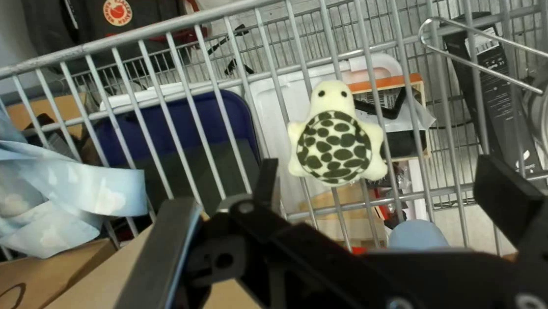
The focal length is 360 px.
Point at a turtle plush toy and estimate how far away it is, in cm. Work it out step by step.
Pixel: (335, 140)
Opposite edges: (328, 80), (339, 185)
Span in the image = √((339 - 328)² + (185 - 80)²) = 106 px
Real span ≈ 6.3 cm
Distance = focal length × real span / span in the image = 360 × 6.3 / 106 = 21.4 cm
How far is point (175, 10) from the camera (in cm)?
88.6
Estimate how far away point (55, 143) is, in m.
0.268
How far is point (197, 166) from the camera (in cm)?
27.6
